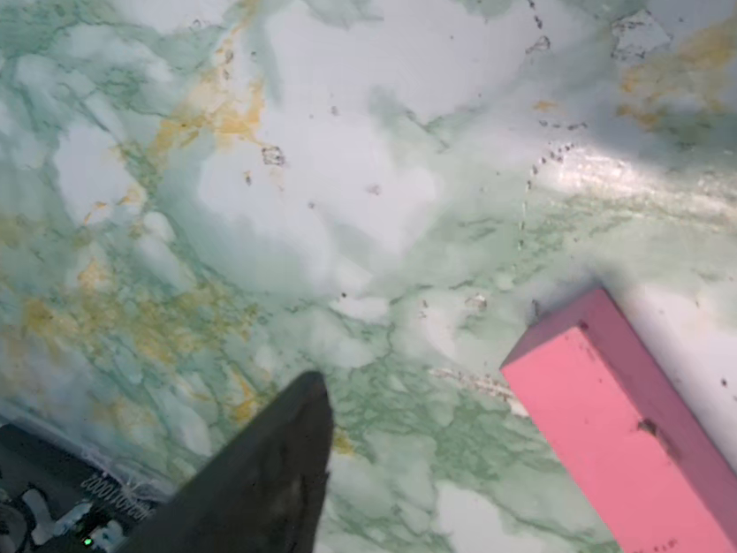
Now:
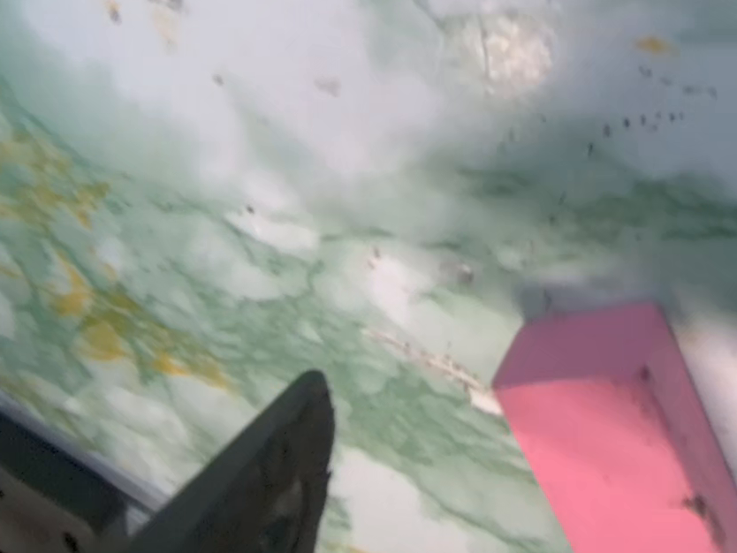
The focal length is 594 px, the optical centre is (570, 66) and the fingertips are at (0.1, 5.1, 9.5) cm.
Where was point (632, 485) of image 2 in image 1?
[603, 422]
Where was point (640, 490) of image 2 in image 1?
[609, 426]
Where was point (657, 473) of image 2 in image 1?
[614, 406]
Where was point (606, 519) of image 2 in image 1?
[597, 461]
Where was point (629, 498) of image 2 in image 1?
[604, 435]
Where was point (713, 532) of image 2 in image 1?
[668, 448]
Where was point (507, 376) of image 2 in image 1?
[506, 363]
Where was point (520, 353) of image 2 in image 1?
[520, 348]
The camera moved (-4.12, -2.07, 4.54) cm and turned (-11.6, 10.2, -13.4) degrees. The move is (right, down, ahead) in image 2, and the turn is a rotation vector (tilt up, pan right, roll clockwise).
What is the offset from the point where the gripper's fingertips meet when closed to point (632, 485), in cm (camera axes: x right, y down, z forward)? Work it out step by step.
Match in image 1: (603, 422)
Lens distortion: small
Without the rotation = (603, 422) rotated by (11.6, -10.2, 13.4) degrees = (435, 266)
Parallax in y = 266 - 485 = -219 px
Pixels from centre = 266 - 66 = 200 px
Depth = (focal length * move down - pixels from centre * move ahead) / parallax = (594 * (-2.07) - 200 * 4.54) / (-219) = (-1229.58 - 908) / (-219) = -2137.58 / (-219) = 9.8 cm
Right of the camera ≈ 1.0 cm
Down from the camera ≈ 6.5 cm
Offset = (right, down, depth) - fingertips = (1.0, 6.5, 9.8) - (0.1, 5.1, 9.5) = (0.9, 1.4, 0.3) cm
Would the fingertips close on that exact spot? maybe
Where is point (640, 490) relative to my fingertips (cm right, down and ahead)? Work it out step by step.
Match in image 1: (609, 426)
Lens distortion: small
Without the rotation = (609, 426) rotated by (11.6, -10.2, 13.4) degrees = (440, 270)
Parallax in y = 270 - 490 = -220 px
Pixels from centre = 270 - 66 = 204 px
Depth = (focal length * move down - pixels from centre * move ahead) / parallax = (594 * (-2.07) - 204 * 4.54) / (-220) = (-1229.58 - 926.16) / (-220) = -2155.74 / (-220) = 9.8 cm
Right of the camera ≈ 1.1 cm
Down from the camera ≈ 6.6 cm
Offset = (right, down, depth) - fingertips = (1.1, 6.6, 9.8) - (0.1, 5.1, 9.5) = (1.0, 1.5, 0.3) cm
Would the fingertips close on that exact spot? maybe
